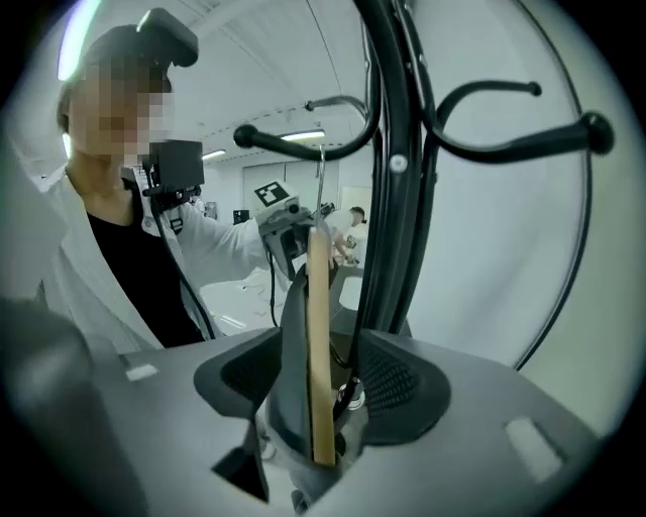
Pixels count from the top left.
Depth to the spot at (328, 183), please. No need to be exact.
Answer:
about 4.1 metres
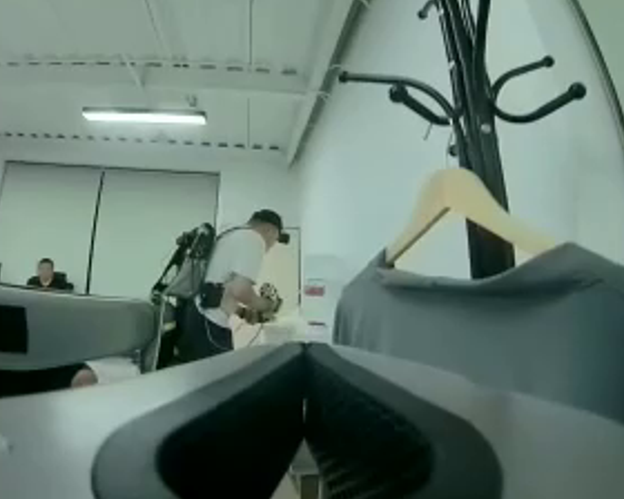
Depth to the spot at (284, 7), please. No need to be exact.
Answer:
about 1.9 metres
